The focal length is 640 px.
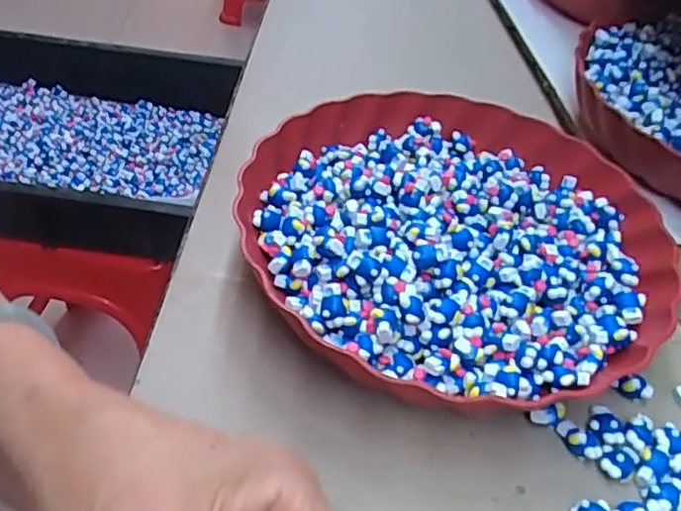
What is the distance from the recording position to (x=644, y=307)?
0.361 metres

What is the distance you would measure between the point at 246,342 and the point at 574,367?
0.174 metres

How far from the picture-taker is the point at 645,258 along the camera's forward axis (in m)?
0.388

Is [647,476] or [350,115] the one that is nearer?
[647,476]

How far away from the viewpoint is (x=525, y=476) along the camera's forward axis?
314 millimetres

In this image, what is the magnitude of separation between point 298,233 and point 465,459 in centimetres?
15.0

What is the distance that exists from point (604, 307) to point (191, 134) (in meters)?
0.643

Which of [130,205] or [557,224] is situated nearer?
[557,224]

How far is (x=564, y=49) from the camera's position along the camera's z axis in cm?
80.7

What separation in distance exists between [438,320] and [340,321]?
51 millimetres

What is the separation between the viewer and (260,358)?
34.9 cm

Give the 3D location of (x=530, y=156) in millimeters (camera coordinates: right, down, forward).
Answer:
(132, -69, 458)

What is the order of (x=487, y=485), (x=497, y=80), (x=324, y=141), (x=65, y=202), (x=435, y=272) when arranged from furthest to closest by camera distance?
(x=497, y=80)
(x=65, y=202)
(x=324, y=141)
(x=435, y=272)
(x=487, y=485)

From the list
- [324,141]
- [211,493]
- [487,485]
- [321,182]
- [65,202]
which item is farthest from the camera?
[65,202]

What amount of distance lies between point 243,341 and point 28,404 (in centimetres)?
16.3

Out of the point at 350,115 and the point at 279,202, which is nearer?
the point at 279,202

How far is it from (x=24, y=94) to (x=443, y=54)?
57.6cm

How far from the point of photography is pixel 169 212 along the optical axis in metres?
0.652

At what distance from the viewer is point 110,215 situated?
672 millimetres

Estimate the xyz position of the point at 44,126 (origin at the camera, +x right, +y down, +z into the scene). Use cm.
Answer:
(-39.0, -17.0, 82.7)

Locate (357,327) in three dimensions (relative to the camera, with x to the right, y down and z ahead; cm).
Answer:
(0.9, 3.7, 33.2)

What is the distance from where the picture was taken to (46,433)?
188 mm

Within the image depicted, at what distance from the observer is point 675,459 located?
0.323 m
